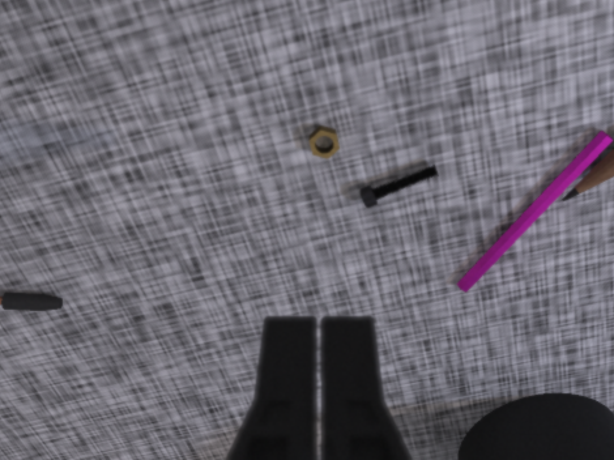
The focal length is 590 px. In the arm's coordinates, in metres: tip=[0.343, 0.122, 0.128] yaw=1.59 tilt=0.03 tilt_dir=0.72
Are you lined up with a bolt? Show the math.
Bolt: pixel (391, 187)
Spot straight below the gripper: (312, 124)
Error right in the picture ≈ 0.029 m
Error up in the picture ≈ -0.022 m
Picture right, in the arm's axes = (cos(yaw), sin(yaw)) = (cos(1.59), sin(1.59)) = (-0.019, 1.000)
Picture up, in the arm's axes = (-sin(yaw), cos(yaw)) = (-1.000, -0.019)
Move = error right × picture right + error up × picture up = 0.029 × (-0.019, 1.000) + (-0.022) × (-1.000, -0.019) = (0.021, 0.029) m
Target = tip + move = (0.343, 0.122) + (0.021, 0.029) = (0.364, 0.151) m
Length of the move = √(0.021² + 0.029²) = 0.036 m
Lined up (within 0.02 m)? 0.036 ≥ 0.02, so no
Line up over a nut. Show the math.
Nut: pixel (324, 150)
Spot straight below the gripper: (312, 124)
Error right in the picture ≈ 0.004 m
Error up in the picture ≈ -0.009 m
Picture right, in the arm's axes = (cos(yaw), sin(yaw)) = (cos(1.59), sin(1.59)) = (-0.019, 1.000)
Picture up, in the arm's axes = (-sin(yaw), cos(yaw)) = (-1.000, -0.019)
Move = error right × picture right + error up × picture up = 0.004 × (-0.019, 1.000) + (-0.009) × (-1.000, -0.019) = (0.009, 0.004) m
Target = tip + move = (0.343, 0.122) + (0.009, 0.004) = (0.352, 0.126) m
Length of the move = √(0.009² + 0.004²) = 0.010 m
Lined up to begin with (within 0.02 m)? 0.010 < 0.02, so yes
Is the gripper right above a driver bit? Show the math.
Driver bit: pixel (536, 209)
Spot straight below the gripper: (312, 124)
Error right in the picture ≈ 0.083 m
Error up in the picture ≈ -0.032 m
Picture right, in the arm's axes = (cos(yaw), sin(yaw)) = (cos(1.59), sin(1.59)) = (-0.019, 1.000)
Picture up, in the arm's axes = (-sin(yaw), cos(yaw)) = (-1.000, -0.019)
Move = error right × picture right + error up × picture up = 0.083 × (-0.019, 1.000) + (-0.032) × (-1.000, -0.019) = (0.030, 0.084) m
Target = tip + move = (0.343, 0.122) + (0.030, 0.084) = (0.373, 0.206) m
Length of the move = √(0.030² + 0.084²) = 0.089 m
Lined up (within 0.02 m)? 0.089 ≥ 0.02, so no
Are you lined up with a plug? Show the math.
Plug: pixel (20, 301)
Spot straight below the gripper: (312, 124)
Error right in the picture ≈ -0.115 m
Error up in the picture ≈ -0.071 m
Picture right, in the arm's axes = (cos(yaw), sin(yaw)) = (cos(1.59), sin(1.59)) = (-0.019, 1.000)
Picture up, in the arm's axes = (-sin(yaw), cos(yaw)) = (-1.000, -0.019)
Move = error right × picture right + error up × picture up = -0.115 × (-0.019, 1.000) + (-0.071) × (-1.000, -0.019) = (0.073, -0.114) m
Target = tip + move = (0.343, 0.122) + (0.073, -0.114) = (0.416, 0.008) m
Length of the move = √(0.073² + (-0.114)²) = 0.135 m
Lined up (within 0.02 m)? 0.135 ≥ 0.02, so no
